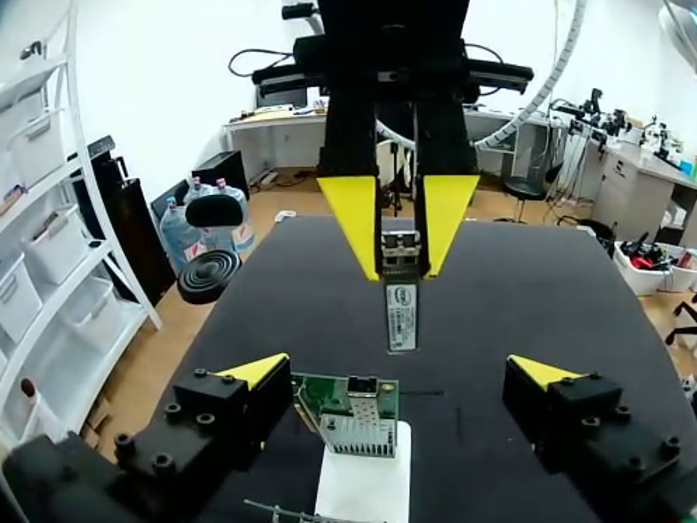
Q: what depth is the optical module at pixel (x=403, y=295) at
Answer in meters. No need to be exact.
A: 0.11 m
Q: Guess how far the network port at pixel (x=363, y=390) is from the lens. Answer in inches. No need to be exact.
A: 6 in
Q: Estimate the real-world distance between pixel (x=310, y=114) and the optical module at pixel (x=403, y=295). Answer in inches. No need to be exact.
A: 98 in
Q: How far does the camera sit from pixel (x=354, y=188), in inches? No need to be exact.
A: 4 in
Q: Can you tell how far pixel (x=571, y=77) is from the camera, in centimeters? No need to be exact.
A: 178 cm
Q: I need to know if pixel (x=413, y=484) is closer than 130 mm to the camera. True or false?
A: false
